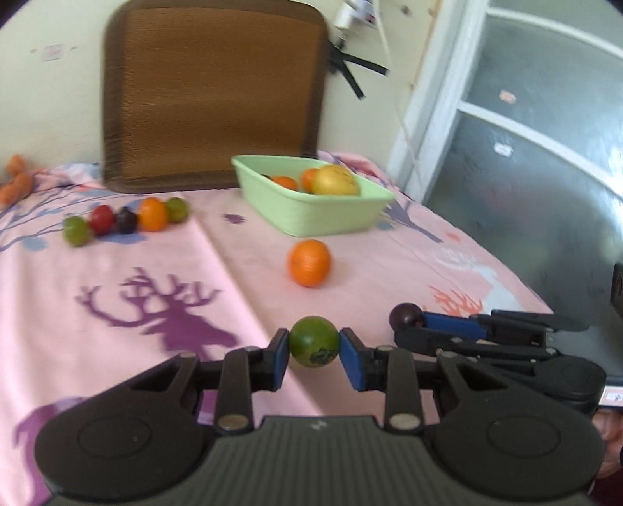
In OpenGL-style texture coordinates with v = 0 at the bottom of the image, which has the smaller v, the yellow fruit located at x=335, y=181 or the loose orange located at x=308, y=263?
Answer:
the loose orange
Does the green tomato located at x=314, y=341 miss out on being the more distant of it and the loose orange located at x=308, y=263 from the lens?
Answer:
yes
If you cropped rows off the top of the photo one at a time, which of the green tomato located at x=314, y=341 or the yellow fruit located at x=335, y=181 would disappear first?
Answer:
the yellow fruit
